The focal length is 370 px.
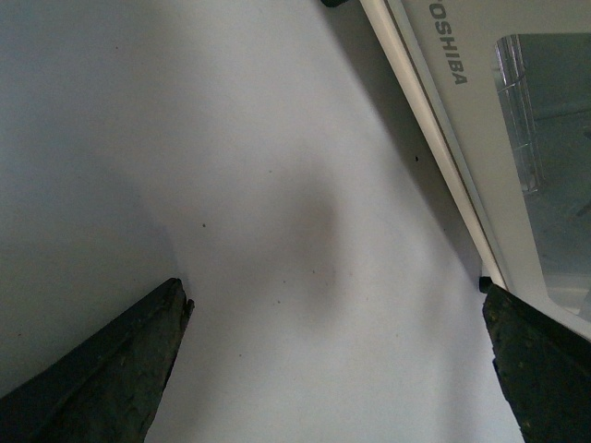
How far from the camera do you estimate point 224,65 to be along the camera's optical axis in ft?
0.39

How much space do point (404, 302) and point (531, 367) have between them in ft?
0.50

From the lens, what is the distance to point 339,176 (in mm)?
174

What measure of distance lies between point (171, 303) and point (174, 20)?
0.08 m

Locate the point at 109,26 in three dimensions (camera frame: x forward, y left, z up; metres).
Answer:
(0.092, 0.047, 0.050)

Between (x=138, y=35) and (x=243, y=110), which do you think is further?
(x=243, y=110)

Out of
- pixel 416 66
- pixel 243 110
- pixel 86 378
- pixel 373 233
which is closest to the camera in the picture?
pixel 86 378

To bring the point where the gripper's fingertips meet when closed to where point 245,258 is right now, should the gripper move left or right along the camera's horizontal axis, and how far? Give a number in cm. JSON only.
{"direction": "left", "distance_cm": 2.6}

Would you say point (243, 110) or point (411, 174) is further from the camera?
point (411, 174)

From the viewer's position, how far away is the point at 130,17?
0.10 m

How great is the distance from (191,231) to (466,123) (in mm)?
133

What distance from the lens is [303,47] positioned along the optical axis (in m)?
0.15

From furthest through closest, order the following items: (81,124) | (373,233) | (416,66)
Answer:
(373,233) > (416,66) > (81,124)

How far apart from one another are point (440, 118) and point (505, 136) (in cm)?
3.0

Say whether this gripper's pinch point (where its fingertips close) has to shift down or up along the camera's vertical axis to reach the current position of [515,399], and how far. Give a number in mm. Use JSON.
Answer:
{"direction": "down", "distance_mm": 19}

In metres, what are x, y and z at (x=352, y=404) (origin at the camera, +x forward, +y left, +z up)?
(0.179, -0.028, -0.087)

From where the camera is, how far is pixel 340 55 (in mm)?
178

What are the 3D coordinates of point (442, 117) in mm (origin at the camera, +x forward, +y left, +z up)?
(169, -68, 50)

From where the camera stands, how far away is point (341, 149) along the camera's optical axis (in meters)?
0.18

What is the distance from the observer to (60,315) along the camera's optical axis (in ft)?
0.27

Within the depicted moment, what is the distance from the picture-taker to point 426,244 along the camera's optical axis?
0.26 metres

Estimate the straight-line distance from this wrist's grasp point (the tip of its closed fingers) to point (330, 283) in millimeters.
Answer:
64

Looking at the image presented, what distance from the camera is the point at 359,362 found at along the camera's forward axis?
0.18 meters

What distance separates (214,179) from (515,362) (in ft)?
0.31

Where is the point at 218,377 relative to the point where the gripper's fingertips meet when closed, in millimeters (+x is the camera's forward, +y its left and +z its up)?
(13, 33, -26)

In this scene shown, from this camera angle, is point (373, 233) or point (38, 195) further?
point (373, 233)
